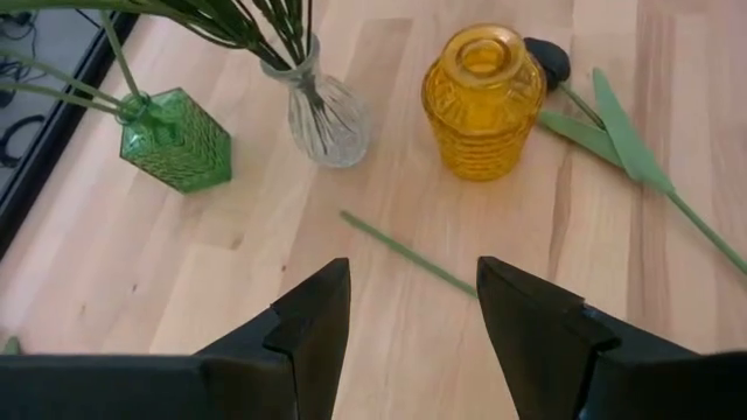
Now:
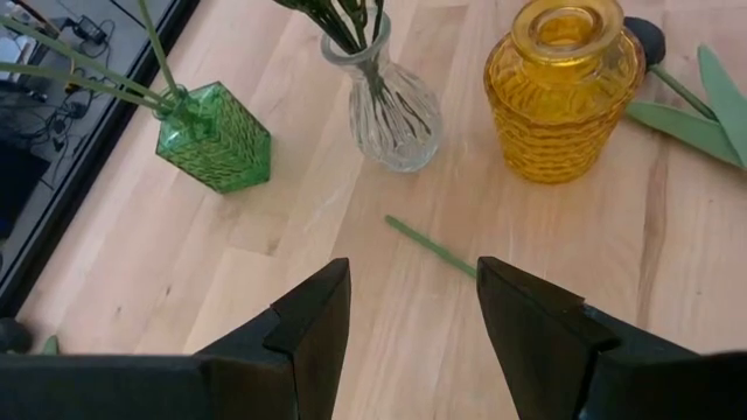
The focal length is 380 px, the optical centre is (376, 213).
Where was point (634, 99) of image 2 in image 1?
[543, 112]
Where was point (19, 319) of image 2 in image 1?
out of view
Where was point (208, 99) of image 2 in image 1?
[170, 105]
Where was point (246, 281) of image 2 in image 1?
[213, 274]
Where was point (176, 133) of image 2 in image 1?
[138, 137]
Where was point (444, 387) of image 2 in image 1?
[393, 356]
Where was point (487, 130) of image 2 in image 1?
[428, 133]
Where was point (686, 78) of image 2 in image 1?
[588, 93]
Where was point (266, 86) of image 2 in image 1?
[224, 88]
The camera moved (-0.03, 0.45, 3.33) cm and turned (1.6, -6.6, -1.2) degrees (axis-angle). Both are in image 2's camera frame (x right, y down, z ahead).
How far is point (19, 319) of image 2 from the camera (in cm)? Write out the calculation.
In image 1: out of view, so can't triangulate
Depth by eye ~ 33.9 cm
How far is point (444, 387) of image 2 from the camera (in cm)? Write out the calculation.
In image 1: (393, 356)
Lens distortion: small
Corrected for the turn = (393, 356) rotated by (-1.6, 6.6, 1.2) degrees = (435, 371)
Shift in y = 371 - 387 = -16 px
Pixels from centre = 371 - 213 = 158 px
Depth = (focal length * move down - pixels from centre * move ahead) / shift = (380 * 0.45 - 158 * 3.33) / (-16) = (171 - 526.14) / (-16) = -355.14 / (-16) = 22.2 cm
